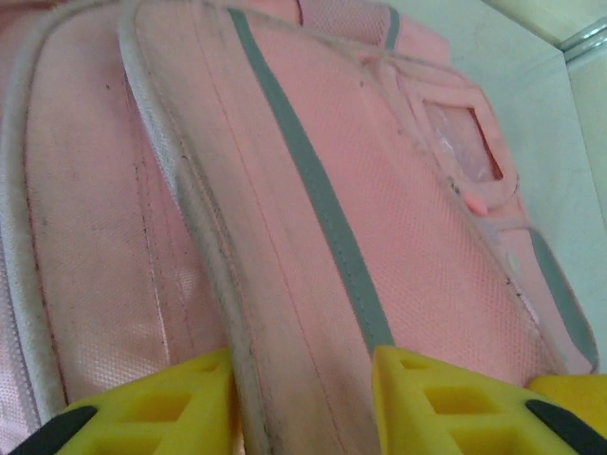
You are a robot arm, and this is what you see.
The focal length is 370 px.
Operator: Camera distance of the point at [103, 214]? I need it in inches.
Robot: 4.4 in
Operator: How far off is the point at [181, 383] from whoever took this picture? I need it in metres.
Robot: 0.072 m
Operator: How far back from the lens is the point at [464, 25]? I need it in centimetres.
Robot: 44.4 cm
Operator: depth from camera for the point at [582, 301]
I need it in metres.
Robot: 0.444 m
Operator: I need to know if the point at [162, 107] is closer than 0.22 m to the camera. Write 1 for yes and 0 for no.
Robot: 1
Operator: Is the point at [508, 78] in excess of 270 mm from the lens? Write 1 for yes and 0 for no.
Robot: 1
